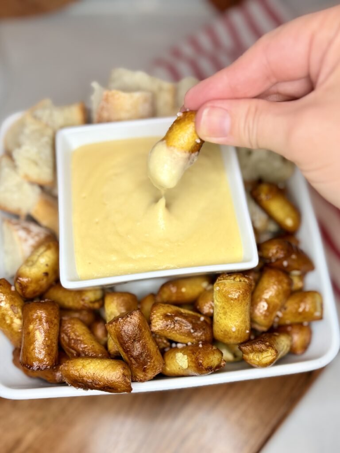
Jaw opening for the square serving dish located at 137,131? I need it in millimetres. My estimate is 112 mm.
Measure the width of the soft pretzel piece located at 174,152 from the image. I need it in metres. 0.021 m, roughly.
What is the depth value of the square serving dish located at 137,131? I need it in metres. The camera is 0.442 m from the square serving dish located at 137,131.
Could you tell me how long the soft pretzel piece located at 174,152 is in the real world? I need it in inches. About 1.7 in.
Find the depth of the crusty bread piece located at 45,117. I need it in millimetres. Depth: 456 mm.
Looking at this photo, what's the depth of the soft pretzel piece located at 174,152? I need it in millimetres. Around 381 mm.
